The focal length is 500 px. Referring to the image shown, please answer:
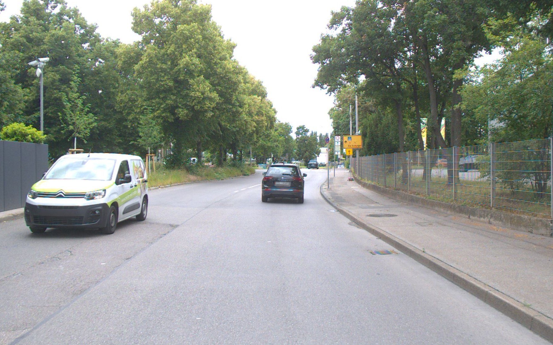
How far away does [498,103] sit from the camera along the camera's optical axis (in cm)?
1184

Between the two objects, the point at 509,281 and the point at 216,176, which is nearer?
the point at 509,281

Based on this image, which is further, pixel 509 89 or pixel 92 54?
pixel 92 54

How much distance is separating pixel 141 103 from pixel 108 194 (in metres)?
29.1

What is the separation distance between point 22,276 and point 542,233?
29.3ft

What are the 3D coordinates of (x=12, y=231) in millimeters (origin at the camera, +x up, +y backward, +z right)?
(-1234, -11113, -5811)

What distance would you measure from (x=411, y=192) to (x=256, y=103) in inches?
1523

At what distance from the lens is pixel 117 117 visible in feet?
143

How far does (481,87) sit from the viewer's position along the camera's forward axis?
484 inches

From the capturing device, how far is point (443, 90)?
75.0ft

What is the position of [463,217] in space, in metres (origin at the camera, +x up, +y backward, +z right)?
(-1.13, -13.10, 4.86)

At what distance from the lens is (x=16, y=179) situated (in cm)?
1451

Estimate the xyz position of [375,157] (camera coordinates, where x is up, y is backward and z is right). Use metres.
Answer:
(0.80, -28.20, 5.55)

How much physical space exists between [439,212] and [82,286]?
10.9 meters

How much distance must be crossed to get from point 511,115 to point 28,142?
45.5ft

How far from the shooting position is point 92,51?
4337 centimetres

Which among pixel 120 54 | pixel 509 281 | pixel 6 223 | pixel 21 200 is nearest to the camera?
pixel 509 281

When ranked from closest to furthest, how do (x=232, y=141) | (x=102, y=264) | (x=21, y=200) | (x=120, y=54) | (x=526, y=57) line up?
(x=102, y=264)
(x=526, y=57)
(x=21, y=200)
(x=120, y=54)
(x=232, y=141)

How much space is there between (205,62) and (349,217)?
107ft

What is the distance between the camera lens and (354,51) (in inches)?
820

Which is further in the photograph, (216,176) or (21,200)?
(216,176)

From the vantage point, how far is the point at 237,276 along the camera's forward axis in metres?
7.06

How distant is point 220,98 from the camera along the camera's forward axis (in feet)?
134
